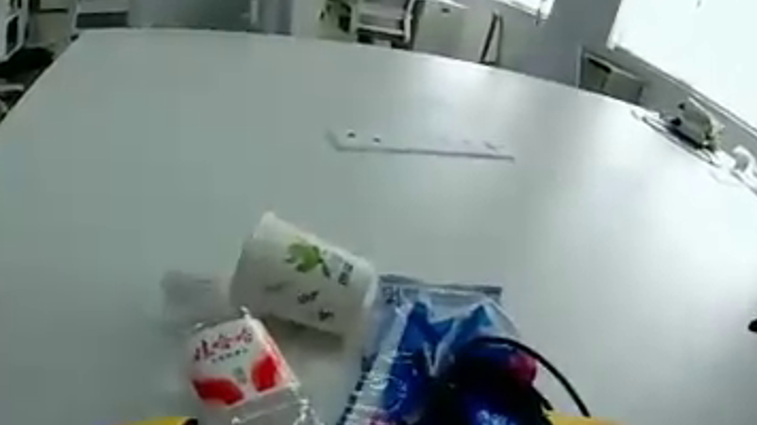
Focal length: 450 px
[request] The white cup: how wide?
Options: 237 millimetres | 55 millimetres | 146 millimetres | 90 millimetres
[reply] 55 millimetres
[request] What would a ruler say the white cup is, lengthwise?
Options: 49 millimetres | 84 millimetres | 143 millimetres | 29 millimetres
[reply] 84 millimetres
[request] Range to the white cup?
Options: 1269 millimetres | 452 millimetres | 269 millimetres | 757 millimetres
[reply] 269 millimetres
